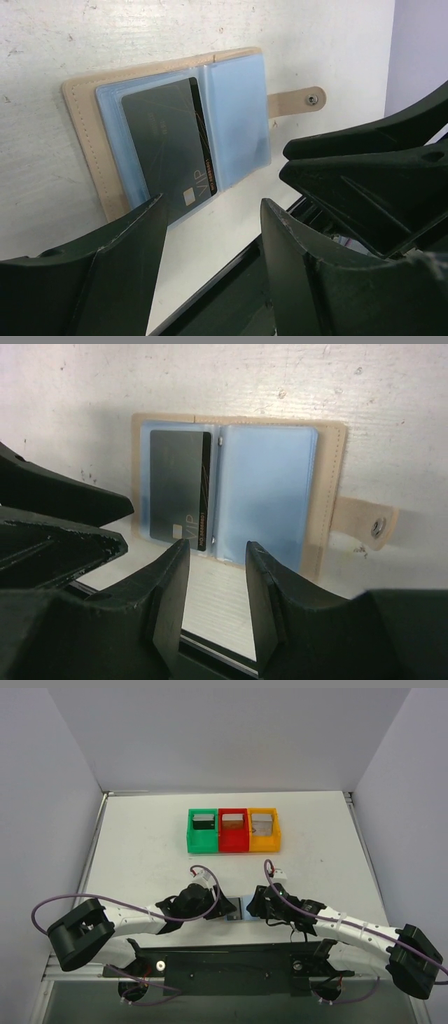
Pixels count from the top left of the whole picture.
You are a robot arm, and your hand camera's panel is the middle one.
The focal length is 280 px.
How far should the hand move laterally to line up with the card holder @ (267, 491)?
About 1.2 inches to the right, I think.
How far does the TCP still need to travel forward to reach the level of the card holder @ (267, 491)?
Approx. 1.6 inches.
